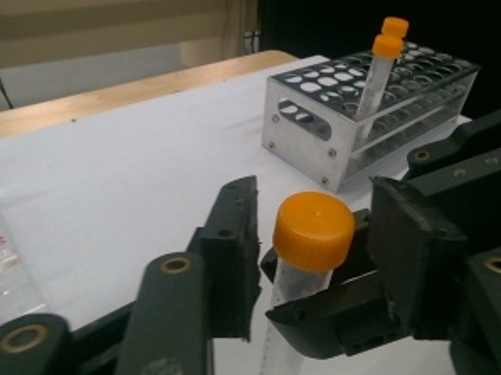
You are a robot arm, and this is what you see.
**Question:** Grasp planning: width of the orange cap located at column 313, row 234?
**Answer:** 0.7 inches

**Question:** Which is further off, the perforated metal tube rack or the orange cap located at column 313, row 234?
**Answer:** The perforated metal tube rack

